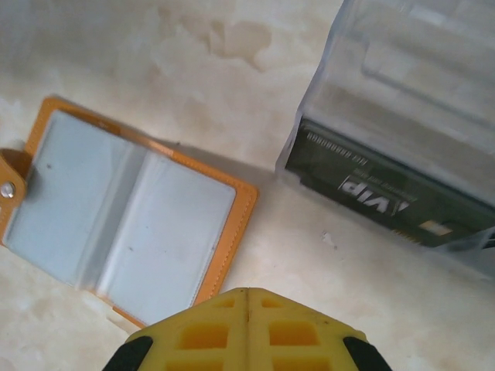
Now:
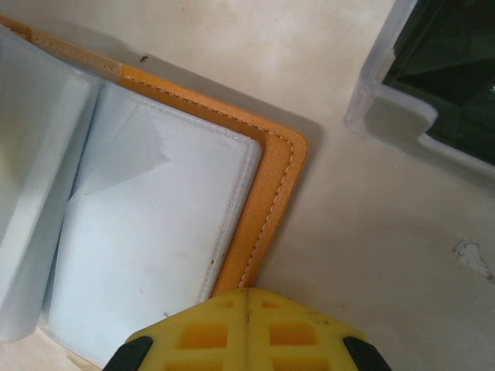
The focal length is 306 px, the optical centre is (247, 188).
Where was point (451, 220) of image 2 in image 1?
[318, 222]
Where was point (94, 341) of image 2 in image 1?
[136, 296]
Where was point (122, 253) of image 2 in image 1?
[161, 241]
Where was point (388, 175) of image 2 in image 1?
[292, 202]
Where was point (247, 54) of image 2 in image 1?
[231, 146]
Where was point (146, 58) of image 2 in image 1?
[179, 143]
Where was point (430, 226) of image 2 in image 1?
[310, 225]
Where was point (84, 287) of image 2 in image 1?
[135, 263]
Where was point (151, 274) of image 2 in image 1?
[177, 252]
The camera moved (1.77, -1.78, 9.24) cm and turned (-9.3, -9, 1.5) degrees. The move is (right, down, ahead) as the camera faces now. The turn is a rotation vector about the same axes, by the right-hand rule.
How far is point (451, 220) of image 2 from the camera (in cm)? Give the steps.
Match in image 1: (318, 222)
Lens distortion: small
Without the rotation = (318, 222) rotated by (9.3, 9, -1.5) degrees = (371, 170)
Disparity in x = 371 - 451 = -80 px
Pixels from centre = 371 - 247 = 124 px
Depth = (focal length × move right - pixels from centre × move ahead) / disparity = (306 × 1.77 - 124 × 9.24) / (-80) = (541.62 - 1145.76) / (-80) = -604.14 / (-80) = 7.6 cm
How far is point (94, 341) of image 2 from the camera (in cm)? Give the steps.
Match in image 1: (136, 296)
Lens distortion: small
Without the rotation = (136, 296) rotated by (9.3, 9, -1.5) degrees = (193, 241)
Disparity in y = 241 - 341 = -100 px
Pixels from centre = 241 - 188 = 53 px
Depth = (focal length × move down - pixels from centre × move ahead) / disparity = (306 × (-1.78) - 53 × 9.24) / (-100) = (-544.68 - 489.72) / (-100) = -1034.4 / (-100) = 10.3 cm
